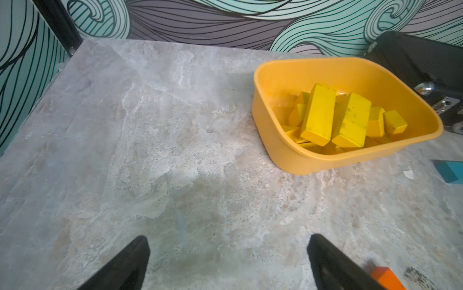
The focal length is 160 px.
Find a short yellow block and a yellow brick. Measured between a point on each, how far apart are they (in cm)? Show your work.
Short yellow block: at (396, 125), depth: about 21.8 cm
Yellow brick: at (317, 123), depth: about 18.8 cm
Offset across the image: about 12.2 cm
Depth offset = 21.8 - 18.8 = 3.0 cm
Total distance = sqrt(offset across the image^2 + depth offset^2) = sqrt(12.2^2 + 3.0^2) = 12.6 cm
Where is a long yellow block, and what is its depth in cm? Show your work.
Position in the image: (375, 129)
Opposite edges: (375, 107), (375, 137)
Size in the image = 137 - 107 = 30 px
True size: about 3.9 cm
Distance = focal length * true size / size in the image = 160 * 3.9 / 30 = 20.8 cm
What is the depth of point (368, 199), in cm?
21.7
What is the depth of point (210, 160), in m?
0.216
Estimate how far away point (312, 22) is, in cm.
38.9
